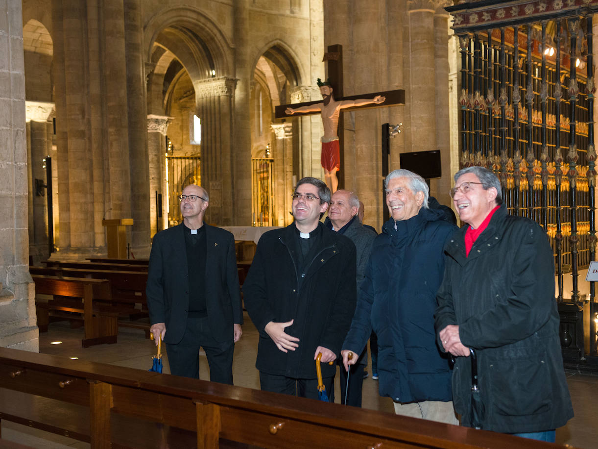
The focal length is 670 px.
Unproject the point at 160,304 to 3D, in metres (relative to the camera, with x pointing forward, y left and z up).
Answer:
(3.94, 0.81, -0.47)

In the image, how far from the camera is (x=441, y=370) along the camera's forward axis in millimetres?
2867

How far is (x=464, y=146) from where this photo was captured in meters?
6.42

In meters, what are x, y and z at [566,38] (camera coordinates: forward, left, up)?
(15.61, -6.27, 4.34)

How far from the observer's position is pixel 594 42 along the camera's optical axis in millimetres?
8261

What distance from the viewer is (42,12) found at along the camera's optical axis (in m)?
17.1

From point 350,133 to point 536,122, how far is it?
11.0 ft

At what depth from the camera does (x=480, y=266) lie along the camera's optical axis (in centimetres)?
251

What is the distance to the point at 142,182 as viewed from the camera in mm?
16294

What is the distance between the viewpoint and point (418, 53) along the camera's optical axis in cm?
1254

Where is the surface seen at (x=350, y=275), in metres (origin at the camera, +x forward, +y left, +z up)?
(3.35, -0.26, -0.25)

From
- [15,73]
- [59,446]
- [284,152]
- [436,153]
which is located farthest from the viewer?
[284,152]

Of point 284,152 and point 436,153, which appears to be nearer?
point 436,153

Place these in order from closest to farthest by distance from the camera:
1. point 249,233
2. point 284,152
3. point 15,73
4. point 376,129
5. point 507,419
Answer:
point 507,419
point 15,73
point 376,129
point 249,233
point 284,152

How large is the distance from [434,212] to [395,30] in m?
9.91

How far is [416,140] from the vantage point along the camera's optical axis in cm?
1185

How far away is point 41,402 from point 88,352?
2482 mm

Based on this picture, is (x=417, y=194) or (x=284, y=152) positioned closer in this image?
(x=417, y=194)

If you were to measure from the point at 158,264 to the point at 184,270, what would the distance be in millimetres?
167

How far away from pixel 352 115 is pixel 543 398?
8975 mm

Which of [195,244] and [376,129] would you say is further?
[376,129]

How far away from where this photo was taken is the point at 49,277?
26.8 ft

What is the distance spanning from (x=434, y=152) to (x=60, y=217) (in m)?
10.0
